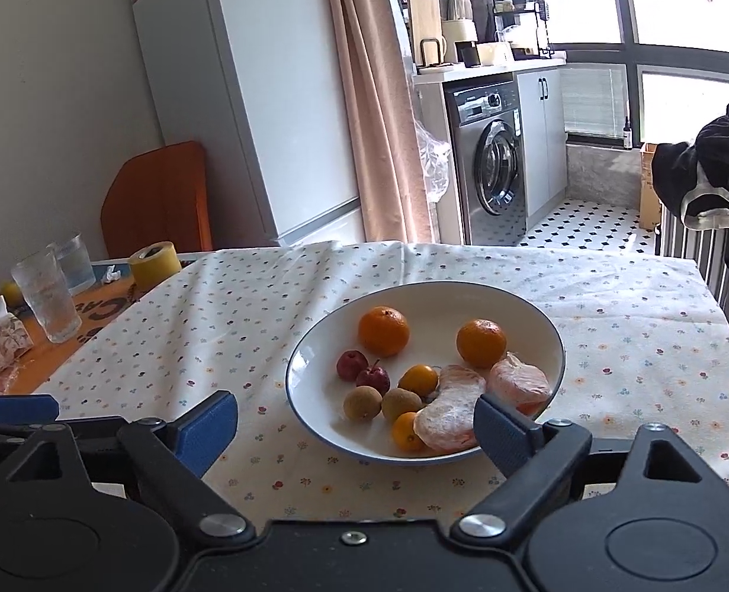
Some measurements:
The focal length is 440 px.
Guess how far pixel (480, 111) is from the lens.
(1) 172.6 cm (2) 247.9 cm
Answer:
1
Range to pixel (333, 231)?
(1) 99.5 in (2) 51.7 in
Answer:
2
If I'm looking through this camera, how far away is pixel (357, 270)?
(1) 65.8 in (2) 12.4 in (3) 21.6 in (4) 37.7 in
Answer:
3
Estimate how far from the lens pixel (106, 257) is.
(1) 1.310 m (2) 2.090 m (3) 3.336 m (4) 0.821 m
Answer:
1
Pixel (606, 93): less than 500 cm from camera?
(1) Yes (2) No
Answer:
1
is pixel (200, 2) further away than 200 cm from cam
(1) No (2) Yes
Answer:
1
